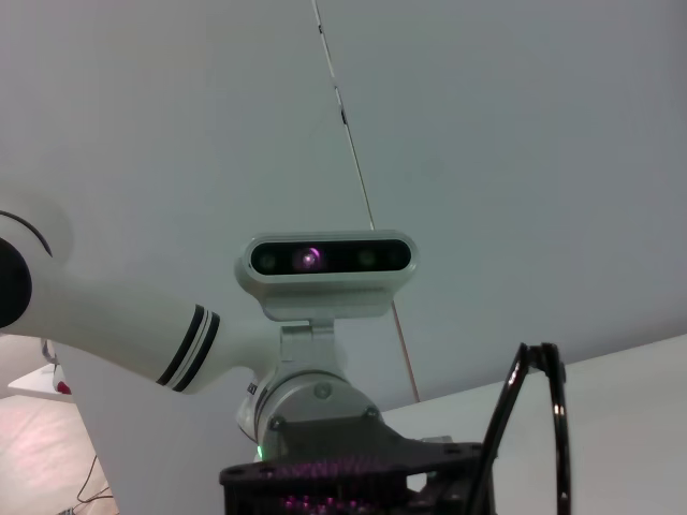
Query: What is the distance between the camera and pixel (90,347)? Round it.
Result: I'd estimate 39 cm.
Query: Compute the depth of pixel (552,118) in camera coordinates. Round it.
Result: Pixel (552,118) sits about 73 cm away.
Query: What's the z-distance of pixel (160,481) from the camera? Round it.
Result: Estimated at 79 cm.
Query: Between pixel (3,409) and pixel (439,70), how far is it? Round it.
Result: That's roughly 306 cm.
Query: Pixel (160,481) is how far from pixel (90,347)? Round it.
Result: Just about 47 cm.
